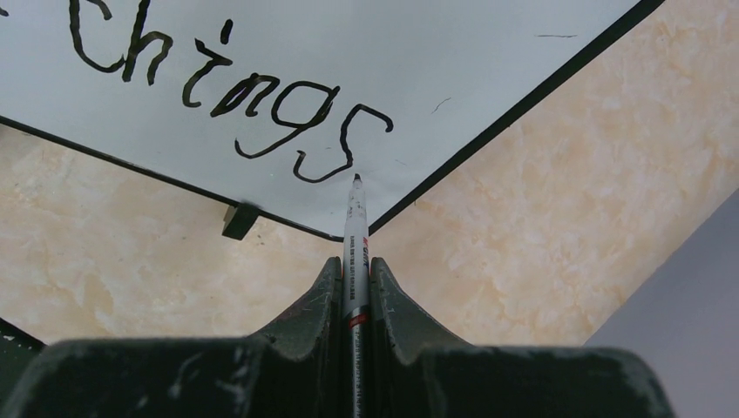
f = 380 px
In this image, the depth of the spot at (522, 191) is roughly 335 mm.
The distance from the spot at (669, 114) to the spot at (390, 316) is 435 mm.
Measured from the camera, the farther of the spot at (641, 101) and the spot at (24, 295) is the spot at (641, 101).
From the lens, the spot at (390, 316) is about 83 mm away.
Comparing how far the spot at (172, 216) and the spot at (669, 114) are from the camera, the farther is the spot at (669, 114).
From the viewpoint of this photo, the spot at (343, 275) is 113 mm away.
